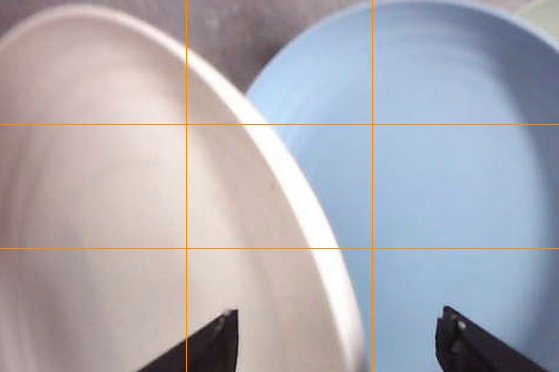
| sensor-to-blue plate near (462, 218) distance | 9 inches. |
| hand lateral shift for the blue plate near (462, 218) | 2 inches to the right. |
